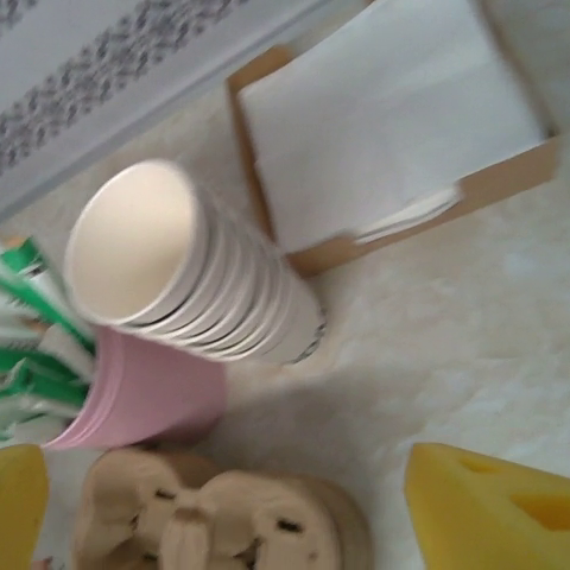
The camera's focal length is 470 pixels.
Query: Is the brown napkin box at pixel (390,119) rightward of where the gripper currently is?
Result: Yes
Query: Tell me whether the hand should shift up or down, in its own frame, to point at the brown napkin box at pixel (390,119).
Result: Up
